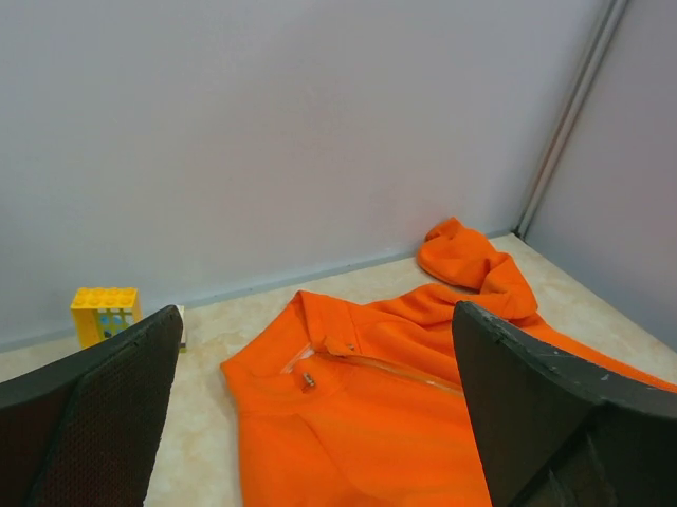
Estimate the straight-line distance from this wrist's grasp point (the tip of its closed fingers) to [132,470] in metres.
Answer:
0.069

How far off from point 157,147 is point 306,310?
0.300 m

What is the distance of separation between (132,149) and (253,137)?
0.154 metres

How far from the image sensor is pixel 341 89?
2.076 ft

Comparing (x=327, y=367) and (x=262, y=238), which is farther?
(x=262, y=238)

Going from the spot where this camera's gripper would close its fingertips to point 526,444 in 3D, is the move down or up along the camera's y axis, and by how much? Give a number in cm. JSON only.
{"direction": "down", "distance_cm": 2.1}

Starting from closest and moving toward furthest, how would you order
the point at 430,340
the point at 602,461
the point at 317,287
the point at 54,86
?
the point at 602,461 < the point at 54,86 < the point at 430,340 < the point at 317,287

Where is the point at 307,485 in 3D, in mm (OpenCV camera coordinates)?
(-34, 245, 478)

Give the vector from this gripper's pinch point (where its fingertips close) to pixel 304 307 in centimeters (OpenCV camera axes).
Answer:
(-4.5, 6.1, 52.4)

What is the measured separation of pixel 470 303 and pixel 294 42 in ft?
1.681

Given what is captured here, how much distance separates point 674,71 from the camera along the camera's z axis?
0.729 metres

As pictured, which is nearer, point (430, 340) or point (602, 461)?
point (602, 461)

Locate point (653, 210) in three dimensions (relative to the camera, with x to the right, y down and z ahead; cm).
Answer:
(53.3, -7.3, 79.1)

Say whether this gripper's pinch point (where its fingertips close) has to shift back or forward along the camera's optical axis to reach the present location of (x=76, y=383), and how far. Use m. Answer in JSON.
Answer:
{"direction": "back", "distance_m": 0.068}

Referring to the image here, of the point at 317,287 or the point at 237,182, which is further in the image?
the point at 317,287

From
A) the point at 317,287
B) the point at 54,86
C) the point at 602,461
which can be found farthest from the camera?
the point at 317,287

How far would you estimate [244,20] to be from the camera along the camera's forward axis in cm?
52.3

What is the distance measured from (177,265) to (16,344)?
23.4 centimetres

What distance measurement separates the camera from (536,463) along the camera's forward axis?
92mm

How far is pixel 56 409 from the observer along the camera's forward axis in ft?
0.244

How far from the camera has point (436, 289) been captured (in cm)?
69.6

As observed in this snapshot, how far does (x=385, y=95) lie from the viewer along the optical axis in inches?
26.52

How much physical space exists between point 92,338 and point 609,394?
1.812 feet

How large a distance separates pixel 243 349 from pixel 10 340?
31.9 centimetres

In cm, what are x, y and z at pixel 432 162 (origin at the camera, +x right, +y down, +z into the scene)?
(16.0, -15.8, 79.5)

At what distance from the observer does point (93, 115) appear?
0.500m

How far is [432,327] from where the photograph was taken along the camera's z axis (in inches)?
26.81
